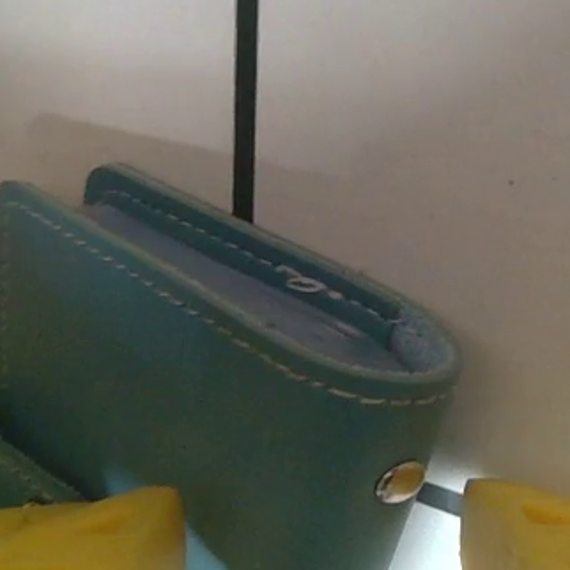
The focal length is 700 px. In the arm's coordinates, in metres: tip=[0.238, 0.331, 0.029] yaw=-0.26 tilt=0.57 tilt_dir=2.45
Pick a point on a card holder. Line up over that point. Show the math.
Card holder: at (186, 351)
Where the gripper would land: (321, 520)
Error right in the picture ≈ -0.016 m
Error up in the picture ≈ 0.023 m
Picture right, in the arm's axes = (cos(yaw), sin(yaw)) = (cos(-0.26), sin(-0.26)) = (0.966, -0.257)
Picture up, in the arm's axes = (-sin(yaw), cos(yaw)) = (0.257, 0.966)
Move = error right · picture right + error up · picture up = -0.016 · (0.966, -0.257) + 0.023 · (0.257, 0.966) = (-0.010, 0.026) m
Goal = tip + move = (0.238, 0.331) + (-0.010, 0.026) = (0.228, 0.357) m
Length of the move = √((-0.010)² + 0.026²) = 0.028 m
Lined up before moving (within 0.02 m)? 0.028 ≥ 0.02, so no
